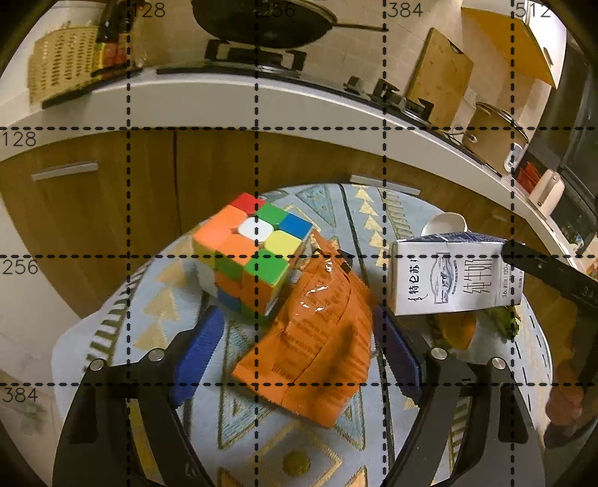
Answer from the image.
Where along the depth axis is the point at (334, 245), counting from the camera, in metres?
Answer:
about 0.217 m
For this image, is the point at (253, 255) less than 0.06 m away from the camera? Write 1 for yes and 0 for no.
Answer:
0
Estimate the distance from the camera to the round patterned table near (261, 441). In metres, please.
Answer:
about 0.097 m
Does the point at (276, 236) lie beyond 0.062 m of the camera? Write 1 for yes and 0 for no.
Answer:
1
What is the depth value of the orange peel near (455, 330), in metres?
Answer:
about 0.150 m
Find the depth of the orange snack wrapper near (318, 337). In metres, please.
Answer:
about 0.116 m
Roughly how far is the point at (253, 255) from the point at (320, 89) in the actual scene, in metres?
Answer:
about 0.281 m
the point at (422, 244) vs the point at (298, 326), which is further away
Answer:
the point at (422, 244)
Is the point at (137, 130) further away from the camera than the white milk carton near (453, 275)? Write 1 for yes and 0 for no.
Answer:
1
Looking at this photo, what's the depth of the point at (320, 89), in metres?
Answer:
about 0.273 m
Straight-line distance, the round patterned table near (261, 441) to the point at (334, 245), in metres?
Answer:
about 0.175 m
